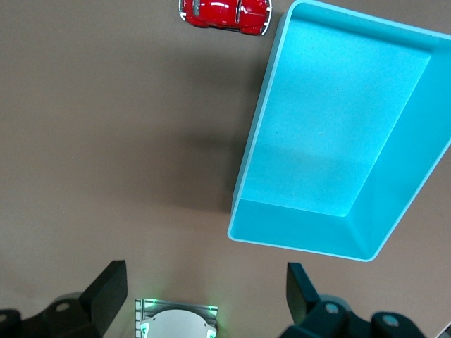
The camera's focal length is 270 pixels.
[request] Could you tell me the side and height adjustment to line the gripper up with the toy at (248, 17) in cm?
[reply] right 3.9, then up 22.8
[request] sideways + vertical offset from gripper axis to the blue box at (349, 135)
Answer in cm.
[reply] right 20.9, then up 8.3
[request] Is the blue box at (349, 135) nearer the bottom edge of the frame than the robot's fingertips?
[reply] no
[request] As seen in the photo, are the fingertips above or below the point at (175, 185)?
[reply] below
